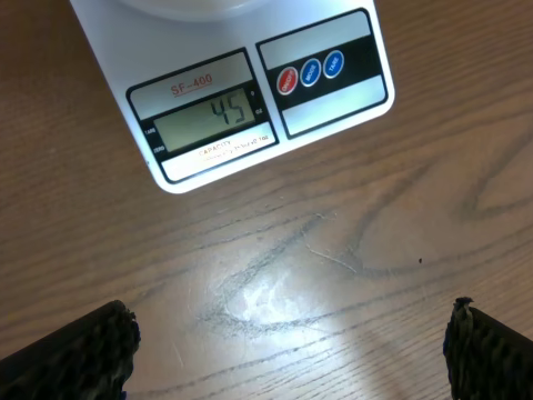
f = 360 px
How big is the gap between the gripper tips and the display at (221, 115)?
A. 8.3cm B. 13.7cm C. 22.5cm D. 37.1cm
B. 13.7cm
In the wrist-mounted camera's frame, is an up or a down shift needed to point at the scale at (243, 81)?
A. up B. down
A. up
Would moving the gripper 20cm in its pointing direction leave it still before the scale at (243, 81)?
A. Yes B. No
B. No
